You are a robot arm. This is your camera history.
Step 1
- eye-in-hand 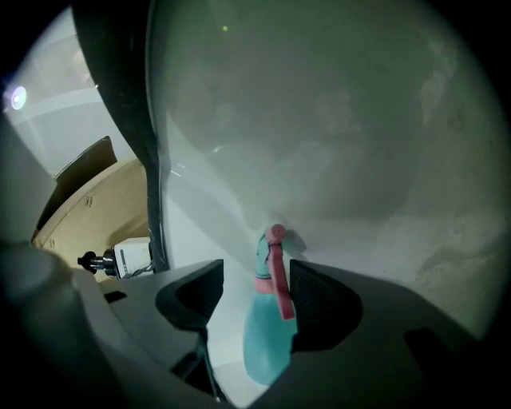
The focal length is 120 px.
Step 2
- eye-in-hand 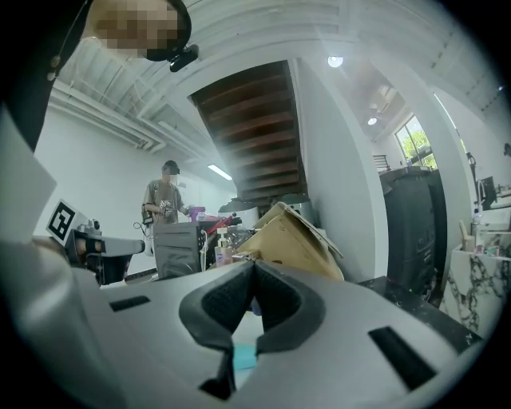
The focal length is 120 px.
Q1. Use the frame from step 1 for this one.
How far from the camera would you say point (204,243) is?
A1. around 145 millimetres

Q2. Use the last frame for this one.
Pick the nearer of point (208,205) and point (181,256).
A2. point (181,256)

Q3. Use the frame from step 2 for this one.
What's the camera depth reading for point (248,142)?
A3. around 1725 millimetres

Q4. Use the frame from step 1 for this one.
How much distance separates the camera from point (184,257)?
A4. around 141 millimetres

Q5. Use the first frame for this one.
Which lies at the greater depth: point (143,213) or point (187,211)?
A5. point (143,213)

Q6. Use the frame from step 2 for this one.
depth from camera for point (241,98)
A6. around 1270 millimetres

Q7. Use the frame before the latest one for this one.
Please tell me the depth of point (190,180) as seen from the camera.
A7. around 139 millimetres

